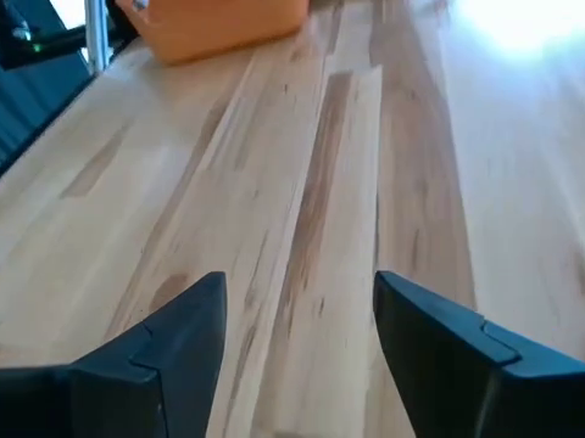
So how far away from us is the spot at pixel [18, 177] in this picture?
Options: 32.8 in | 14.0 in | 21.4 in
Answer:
14.0 in
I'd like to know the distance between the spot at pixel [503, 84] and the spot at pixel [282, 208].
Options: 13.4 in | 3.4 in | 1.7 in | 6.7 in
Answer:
6.7 in
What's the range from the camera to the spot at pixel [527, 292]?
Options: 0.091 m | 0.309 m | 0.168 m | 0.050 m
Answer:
0.168 m
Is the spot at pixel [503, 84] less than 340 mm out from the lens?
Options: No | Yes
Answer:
Yes
